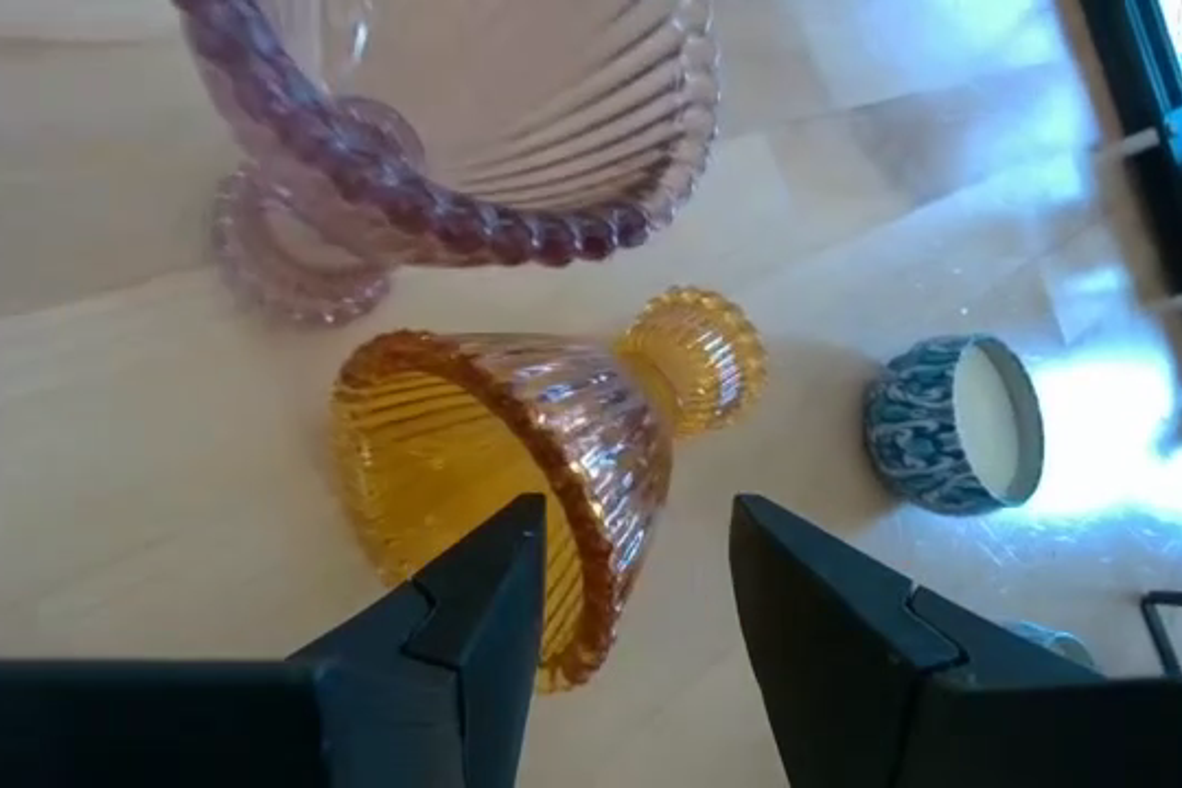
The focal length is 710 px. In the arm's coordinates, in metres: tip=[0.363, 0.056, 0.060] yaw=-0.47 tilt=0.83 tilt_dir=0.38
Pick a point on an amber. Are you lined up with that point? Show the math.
Amber: pixel (537, 423)
Where the gripper would land if it went straight down: (625, 525)
Error right in the picture ≈ -0.017 m
Error up in the picture ≈ 0.014 m
Picture right, in the arm's axes = (cos(yaw), sin(yaw)) = (cos(-0.47), sin(-0.47)) = (0.892, -0.453)
Picture up, in the arm's axes = (-sin(yaw), cos(yaw)) = (0.453, 0.892)
Move = error right * picture right + error up * picture up = -0.017 * (0.892, -0.453) + 0.014 * (0.453, 0.892) = (-0.009, 0.020) m
New position = tip + move = (0.363, 0.056) + (-0.009, 0.020) = (0.354, 0.076) m
Length of the move = sqrt((-0.009)^2 + 0.020^2) = 0.022 m
Lined up (within 0.02 m)? 0.022 >= 0.02, so no
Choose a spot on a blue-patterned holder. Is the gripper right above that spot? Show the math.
Blue-patterned holder: pixel (911, 427)
Where the gripper would land if it went straight down: (625, 525)
Error right in the picture ≈ 0.148 m
Error up in the picture ≈ 0.038 m
Picture right, in the arm's axes = (cos(yaw), sin(yaw)) = (cos(-0.47), sin(-0.47)) = (0.892, -0.453)
Picture up, in the arm's axes = (-sin(yaw), cos(yaw)) = (0.453, 0.892)
Move = error right * picture right + error up * picture up = 0.148 * (0.892, -0.453) + 0.038 * (0.453, 0.892) = (0.149, -0.033) m
New position = tip + move = (0.363, 0.056) + (0.149, -0.033) = (0.512, 0.023) m
Length of the move = sqrt(0.149^2 + (-0.033)^2) = 0.153 m
Lined up (within 0.02 m)? 0.153 >= 0.02, so no
